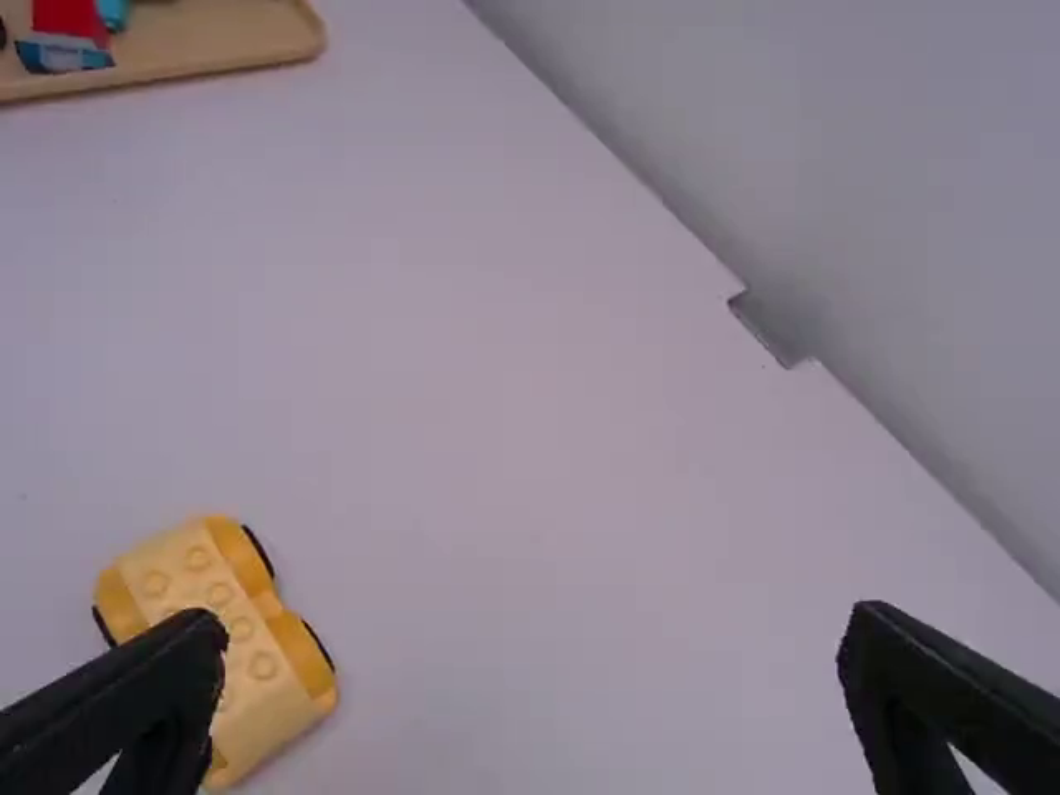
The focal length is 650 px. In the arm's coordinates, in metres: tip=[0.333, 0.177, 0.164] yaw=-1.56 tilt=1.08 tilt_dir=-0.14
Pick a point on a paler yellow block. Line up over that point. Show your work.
Paler yellow block: pixel (207, 563)
Going straight down, the gripper lands at: (402, 777)
Offset right in the picture ~ -0.084 m
Offset up in the picture ~ 0.066 m
Picture right, in the arm's axes = (cos(yaw), sin(yaw)) = (cos(-1.56), sin(-1.56)) = (0.011, -1.000)
Picture up, in the arm's axes = (-sin(yaw), cos(yaw)) = (1.000, 0.011)
Move = offset right * picture right + offset up * picture up = -0.084 * (0.011, -1.000) + 0.066 * (1.000, 0.011) = (0.065, 0.085) m
Goal = tip + move = (0.333, 0.177) + (0.065, 0.085) = (0.398, 0.262) m
Length of the move = sqrt(0.065**2 + 0.085**2) = 0.107 m
Lined up before the move (within 0.02 m)? 0.107 >= 0.02, so no
